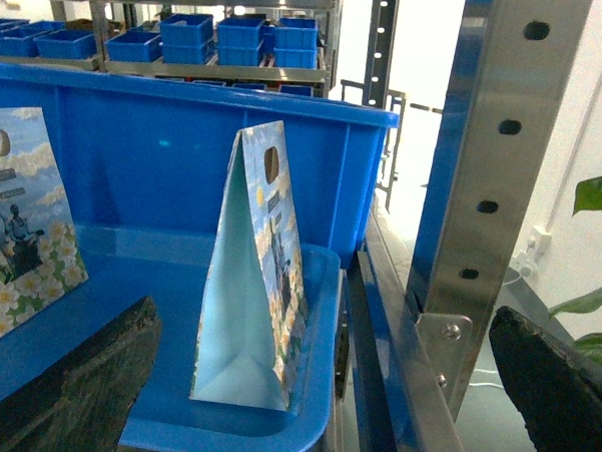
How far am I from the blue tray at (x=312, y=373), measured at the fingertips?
Estimated at 13.2 cm.
